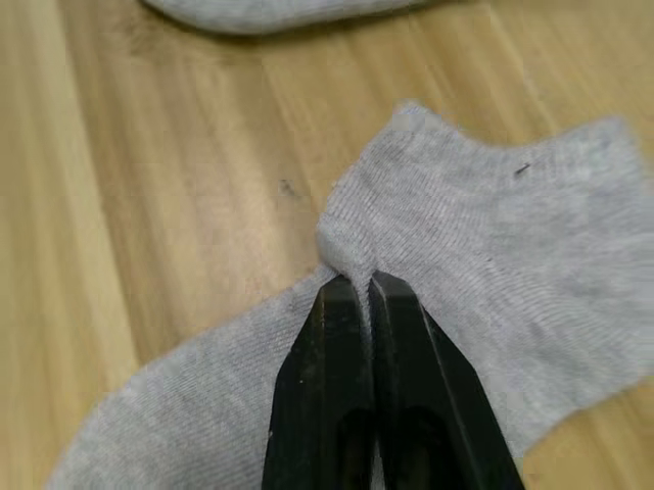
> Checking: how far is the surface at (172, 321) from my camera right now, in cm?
11.2 centimetres
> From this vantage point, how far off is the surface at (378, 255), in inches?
4.0 inches
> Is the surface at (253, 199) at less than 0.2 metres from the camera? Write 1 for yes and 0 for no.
1
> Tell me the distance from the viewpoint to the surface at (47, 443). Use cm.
10.2 centimetres
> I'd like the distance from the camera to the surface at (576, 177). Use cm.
11.6 centimetres
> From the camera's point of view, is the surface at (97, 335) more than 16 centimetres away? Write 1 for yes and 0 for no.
0
